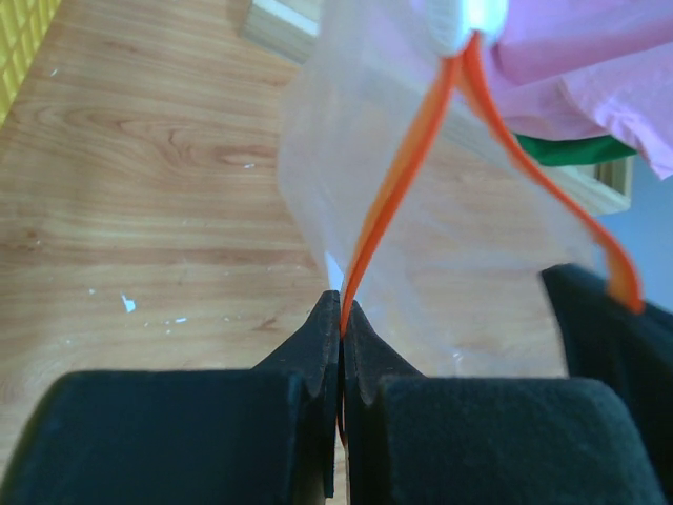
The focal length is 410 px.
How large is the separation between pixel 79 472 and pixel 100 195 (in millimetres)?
349

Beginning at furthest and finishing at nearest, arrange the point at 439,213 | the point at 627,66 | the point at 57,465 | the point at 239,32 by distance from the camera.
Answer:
the point at 439,213, the point at 239,32, the point at 627,66, the point at 57,465

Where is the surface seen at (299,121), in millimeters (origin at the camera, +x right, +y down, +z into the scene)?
(-44, -136, 414)

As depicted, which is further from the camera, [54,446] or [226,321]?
[226,321]

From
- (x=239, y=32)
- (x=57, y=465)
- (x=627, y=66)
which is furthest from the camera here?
(x=239, y=32)

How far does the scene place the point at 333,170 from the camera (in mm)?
427

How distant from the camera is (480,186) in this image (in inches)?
20.52

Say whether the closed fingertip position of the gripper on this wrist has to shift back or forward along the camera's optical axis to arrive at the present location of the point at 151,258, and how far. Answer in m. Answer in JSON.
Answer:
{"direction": "forward", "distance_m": 0.189}

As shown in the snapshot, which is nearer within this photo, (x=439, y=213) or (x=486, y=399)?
(x=486, y=399)

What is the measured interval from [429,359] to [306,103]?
304mm

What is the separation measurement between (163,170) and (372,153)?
0.211 m

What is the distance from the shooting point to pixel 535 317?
1.791 feet

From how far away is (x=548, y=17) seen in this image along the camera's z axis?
1.620ft

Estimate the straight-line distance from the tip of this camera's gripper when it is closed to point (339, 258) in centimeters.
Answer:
26.9

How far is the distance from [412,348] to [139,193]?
1.016ft

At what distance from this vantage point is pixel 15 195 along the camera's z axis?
300 mm

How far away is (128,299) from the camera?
1.073 feet

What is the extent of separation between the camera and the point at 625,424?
0.107 feet

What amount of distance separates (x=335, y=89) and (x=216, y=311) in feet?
0.829

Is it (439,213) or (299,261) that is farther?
(439,213)

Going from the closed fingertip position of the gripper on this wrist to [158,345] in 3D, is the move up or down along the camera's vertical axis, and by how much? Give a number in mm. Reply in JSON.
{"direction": "down", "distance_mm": 55}

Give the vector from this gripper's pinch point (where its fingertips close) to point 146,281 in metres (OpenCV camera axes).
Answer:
(-0.160, 0.002, 0.185)

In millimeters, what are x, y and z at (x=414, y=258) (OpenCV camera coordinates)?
(81, 2, 462)

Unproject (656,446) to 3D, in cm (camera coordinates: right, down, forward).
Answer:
(11.1, 6.7, 14.4)

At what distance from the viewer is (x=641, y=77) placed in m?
0.289

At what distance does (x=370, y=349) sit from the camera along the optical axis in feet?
0.311

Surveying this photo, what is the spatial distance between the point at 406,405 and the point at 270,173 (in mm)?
379
